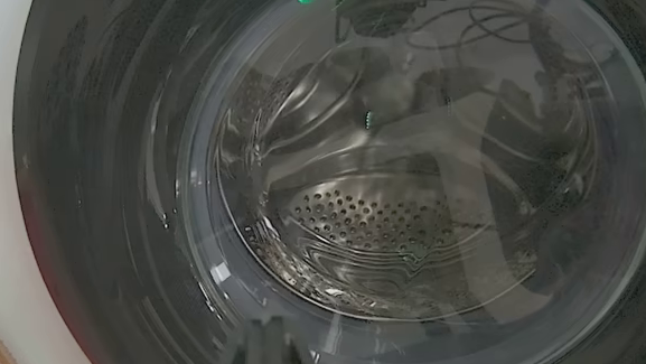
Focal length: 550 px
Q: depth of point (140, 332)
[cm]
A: 34.3 centimeters
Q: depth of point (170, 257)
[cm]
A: 34.8 centimeters
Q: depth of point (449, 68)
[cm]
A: 32.6 centimeters
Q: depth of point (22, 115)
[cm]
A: 29.8 centimeters
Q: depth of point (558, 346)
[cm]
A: 35.1 centimeters
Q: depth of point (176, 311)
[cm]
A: 35.2 centimeters
